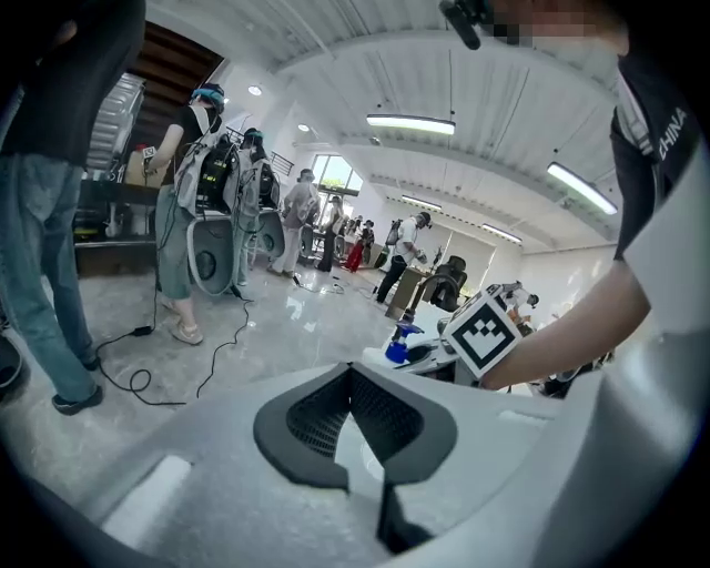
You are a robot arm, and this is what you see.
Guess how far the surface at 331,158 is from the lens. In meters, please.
It's roughly 4.379 m from the lens.
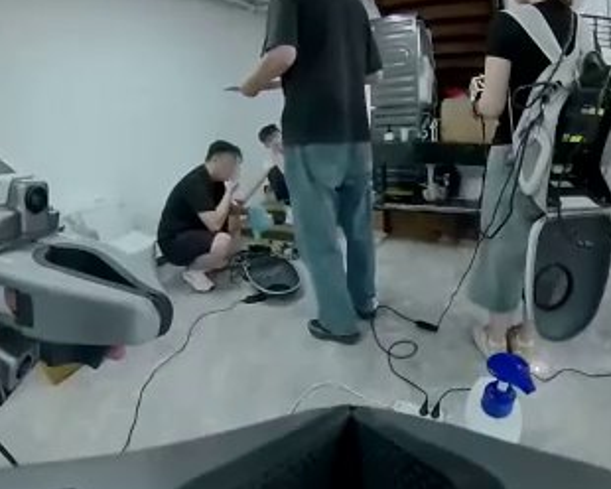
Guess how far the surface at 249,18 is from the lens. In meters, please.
It's roughly 3.229 m from the lens.
